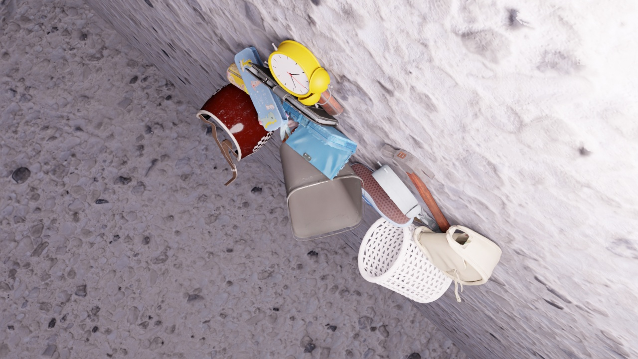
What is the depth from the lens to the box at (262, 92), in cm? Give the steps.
Edges: (243, 49), (277, 128)
Actual size across the view ≈ 21.4 cm
Size in the image = √((277 - 243)² + (128 - 49)²) = 86 px
Focal length ≈ 460 px
Distance from the camera = focal length × actual size / size in the image = 460 × 21.4 / 86 = 114.5 cm
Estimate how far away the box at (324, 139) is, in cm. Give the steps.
Edges: (283, 104), (351, 156)
Actual size across the view ≈ 21.0 cm
Size in the image = √((351 - 283)² + (156 - 104)²) = 86 px
Distance from the camera = focal length × actual size / size in the image = 460 × 21.0 / 86 = 112.3 cm
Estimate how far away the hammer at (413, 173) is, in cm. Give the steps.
Edges: (384, 144), (449, 228)
Actual size across the view ≈ 23.6 cm
Size in the image = √((449 - 384)² + (228 - 144)²) = 106 px
Distance from the camera = focal length × actual size / size in the image = 460 × 23.6 / 106 = 102.4 cm
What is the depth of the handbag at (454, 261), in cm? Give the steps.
Edges: (413, 234), (460, 301)
Actual size across the view ≈ 18.8 cm
Size in the image = √((460 - 413)² + (301 - 234)²) = 82 px
Distance from the camera = focal length × actual size / size in the image = 460 × 18.8 / 82 = 105.5 cm
